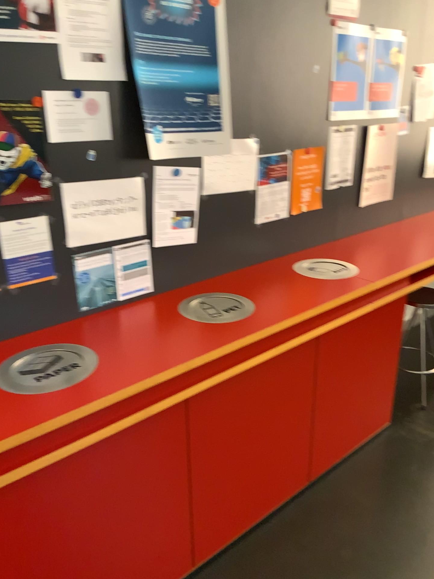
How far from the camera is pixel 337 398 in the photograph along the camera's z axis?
2.08 metres

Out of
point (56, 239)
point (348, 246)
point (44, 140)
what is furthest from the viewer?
point (348, 246)

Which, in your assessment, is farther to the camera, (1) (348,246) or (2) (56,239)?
(1) (348,246)

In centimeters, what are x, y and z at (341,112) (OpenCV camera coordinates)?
(61, -86, 233)

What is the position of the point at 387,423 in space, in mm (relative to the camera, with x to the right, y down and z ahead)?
(880, 694, 2502)

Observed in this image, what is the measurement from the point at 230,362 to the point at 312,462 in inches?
32.8

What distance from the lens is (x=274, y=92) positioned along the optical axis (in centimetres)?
200

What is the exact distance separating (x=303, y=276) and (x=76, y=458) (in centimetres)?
120

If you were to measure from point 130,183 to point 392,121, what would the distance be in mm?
1607

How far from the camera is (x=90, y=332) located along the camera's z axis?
5.24 feet

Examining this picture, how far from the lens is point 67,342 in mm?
1536

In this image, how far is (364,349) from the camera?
6.90 feet

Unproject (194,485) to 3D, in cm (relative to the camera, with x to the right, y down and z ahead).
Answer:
(-7, 65, 161)

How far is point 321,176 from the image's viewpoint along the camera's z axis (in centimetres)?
237

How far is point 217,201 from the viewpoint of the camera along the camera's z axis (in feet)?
6.43

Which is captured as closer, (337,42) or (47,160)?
(47,160)

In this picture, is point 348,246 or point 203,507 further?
point 348,246

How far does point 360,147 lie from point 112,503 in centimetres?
200

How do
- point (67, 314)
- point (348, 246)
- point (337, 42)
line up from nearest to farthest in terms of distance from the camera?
point (67, 314) < point (337, 42) < point (348, 246)

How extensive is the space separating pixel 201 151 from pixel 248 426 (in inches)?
40.4

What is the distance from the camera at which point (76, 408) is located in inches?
48.2

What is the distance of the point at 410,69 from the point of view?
2.55m

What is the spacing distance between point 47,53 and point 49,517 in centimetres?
128
